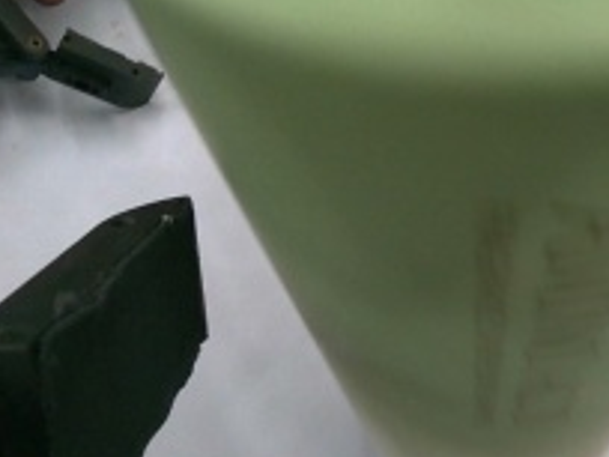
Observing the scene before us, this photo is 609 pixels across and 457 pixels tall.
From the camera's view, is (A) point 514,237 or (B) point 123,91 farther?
(B) point 123,91

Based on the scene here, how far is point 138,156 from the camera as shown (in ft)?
0.93

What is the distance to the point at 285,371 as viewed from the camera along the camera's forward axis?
0.726 feet

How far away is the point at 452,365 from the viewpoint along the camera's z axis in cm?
7.5

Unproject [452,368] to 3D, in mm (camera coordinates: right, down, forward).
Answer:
(17, 16, 75)

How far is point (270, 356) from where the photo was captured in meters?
0.23

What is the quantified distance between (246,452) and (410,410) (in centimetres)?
12.5

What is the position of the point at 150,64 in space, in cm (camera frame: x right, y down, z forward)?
(-6.8, -7.6, 31.2)

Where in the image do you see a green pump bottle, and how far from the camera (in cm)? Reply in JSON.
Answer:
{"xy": [514, 201], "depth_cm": 4.6}

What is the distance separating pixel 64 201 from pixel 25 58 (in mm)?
57

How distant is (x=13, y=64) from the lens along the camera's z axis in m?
0.27

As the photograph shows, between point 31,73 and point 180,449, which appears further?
point 31,73

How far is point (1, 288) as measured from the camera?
264 mm

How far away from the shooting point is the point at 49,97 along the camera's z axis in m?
0.31

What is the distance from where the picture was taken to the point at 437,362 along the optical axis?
0.07 m

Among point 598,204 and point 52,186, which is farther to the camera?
point 52,186

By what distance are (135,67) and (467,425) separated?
227mm
